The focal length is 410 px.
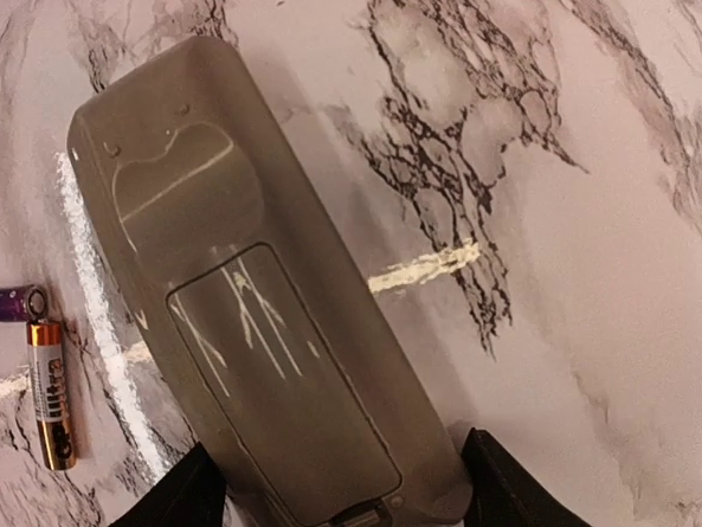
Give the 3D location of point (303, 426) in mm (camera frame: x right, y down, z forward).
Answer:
(-9, 32, 75)

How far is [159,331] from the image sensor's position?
7.6cm

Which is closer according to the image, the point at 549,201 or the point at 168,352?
the point at 168,352

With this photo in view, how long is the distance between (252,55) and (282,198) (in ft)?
0.162

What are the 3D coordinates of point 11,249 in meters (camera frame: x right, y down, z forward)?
(-0.103, -0.004, 0.094)

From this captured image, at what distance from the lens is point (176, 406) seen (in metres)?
0.095

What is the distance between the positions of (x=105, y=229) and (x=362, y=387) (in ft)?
0.205

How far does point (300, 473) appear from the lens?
74 mm

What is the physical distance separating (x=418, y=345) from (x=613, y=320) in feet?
0.198

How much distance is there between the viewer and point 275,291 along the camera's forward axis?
7.6 cm

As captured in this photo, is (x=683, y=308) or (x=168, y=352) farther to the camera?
(x=683, y=308)

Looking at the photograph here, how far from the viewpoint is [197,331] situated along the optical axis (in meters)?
0.074

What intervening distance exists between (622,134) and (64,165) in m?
0.168

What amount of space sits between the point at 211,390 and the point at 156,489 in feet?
0.079

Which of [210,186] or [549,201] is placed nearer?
[210,186]

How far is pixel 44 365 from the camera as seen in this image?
8.5 cm

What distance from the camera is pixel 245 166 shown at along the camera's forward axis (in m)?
0.076

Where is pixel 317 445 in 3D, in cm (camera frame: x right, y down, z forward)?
(-0.6, 3.6, 7.5)

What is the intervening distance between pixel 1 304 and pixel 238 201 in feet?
0.263

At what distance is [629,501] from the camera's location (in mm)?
101

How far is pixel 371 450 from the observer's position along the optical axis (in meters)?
0.076
